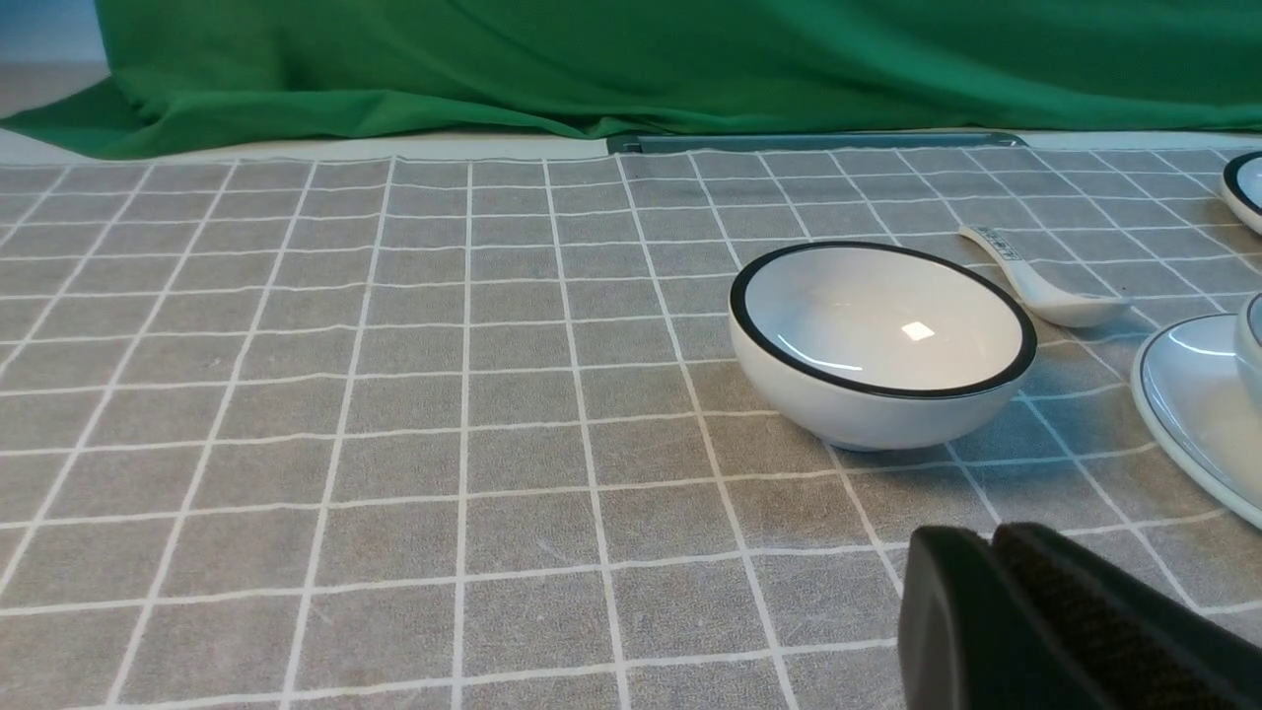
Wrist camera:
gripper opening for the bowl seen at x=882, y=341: 108mm
